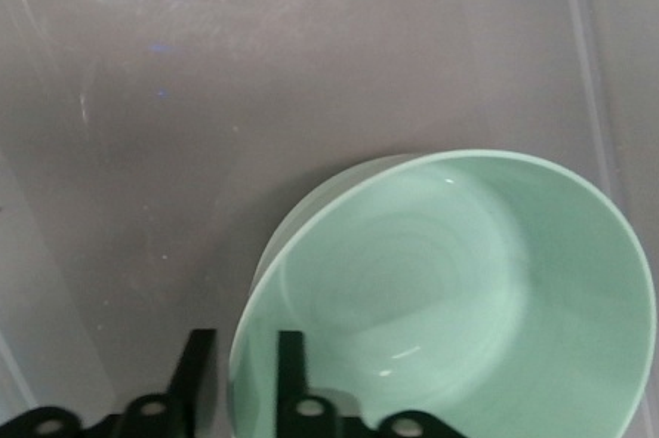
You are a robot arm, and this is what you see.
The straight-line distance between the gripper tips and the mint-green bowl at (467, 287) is 82 millimeters.
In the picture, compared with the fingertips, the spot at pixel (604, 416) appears lower.
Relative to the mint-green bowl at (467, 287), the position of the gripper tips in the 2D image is lower.
